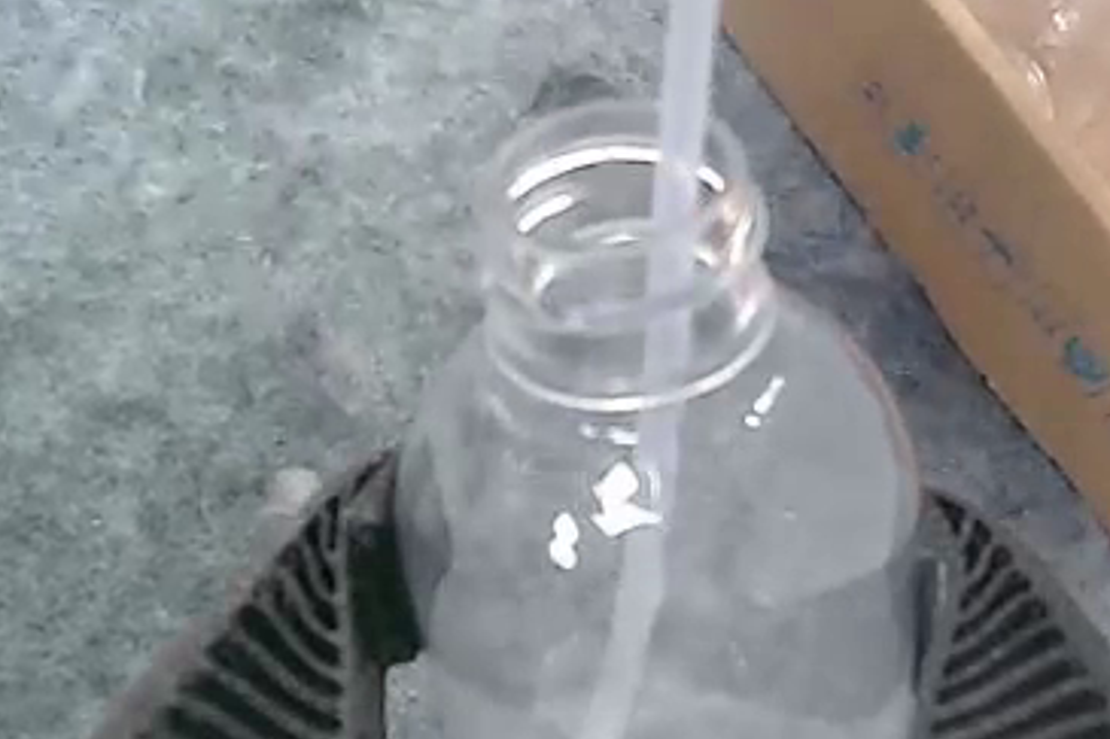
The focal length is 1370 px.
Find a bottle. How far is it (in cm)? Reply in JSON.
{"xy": [676, 694], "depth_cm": 12.3}
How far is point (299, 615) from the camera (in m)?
0.109
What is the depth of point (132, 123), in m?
0.230
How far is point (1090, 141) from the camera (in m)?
0.265
